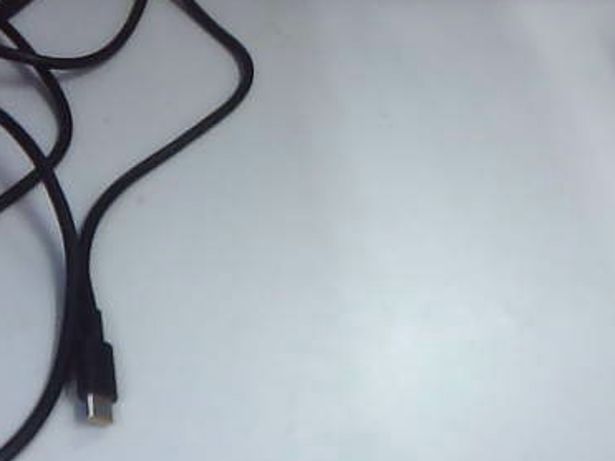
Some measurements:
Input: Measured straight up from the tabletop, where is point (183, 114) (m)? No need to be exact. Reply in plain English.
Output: It's 0.00 m up.
